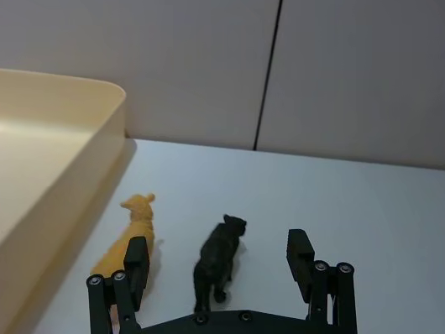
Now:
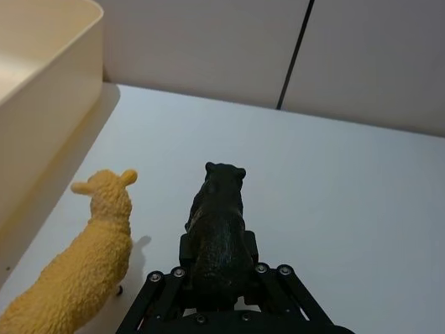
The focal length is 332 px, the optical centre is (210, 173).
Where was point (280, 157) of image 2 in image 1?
[254, 184]
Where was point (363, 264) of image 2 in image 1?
hidden
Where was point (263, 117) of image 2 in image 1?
[242, 156]
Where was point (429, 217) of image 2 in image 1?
[360, 220]
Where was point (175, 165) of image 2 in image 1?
[178, 193]
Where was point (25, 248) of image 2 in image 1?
[83, 248]
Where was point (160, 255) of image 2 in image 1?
[170, 250]
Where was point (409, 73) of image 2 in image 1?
[345, 119]
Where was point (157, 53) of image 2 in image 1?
[163, 115]
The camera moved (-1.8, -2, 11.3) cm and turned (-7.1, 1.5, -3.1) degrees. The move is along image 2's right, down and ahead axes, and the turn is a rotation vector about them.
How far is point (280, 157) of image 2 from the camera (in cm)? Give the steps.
Match in image 1: (254, 184)
Lens distortion: small
Without the rotation = (254, 184) rotated by (7.1, -1.5, 3.1) degrees = (246, 145)
Shift in x = 246 - 280 = -34 px
Pixels from centre = 246 - 210 = 36 px
Depth = (focal length * move right - pixels from centre * move ahead) / shift = (332 * (-1.8) - 36 * 11.3) / (-34) = (-597.6 - 406.8) / (-34) = -1004.4 / (-34) = 29.5 cm
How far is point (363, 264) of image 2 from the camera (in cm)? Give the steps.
Match in image 1: hidden, so can't triangulate
Depth by eye ~ 22.1 cm
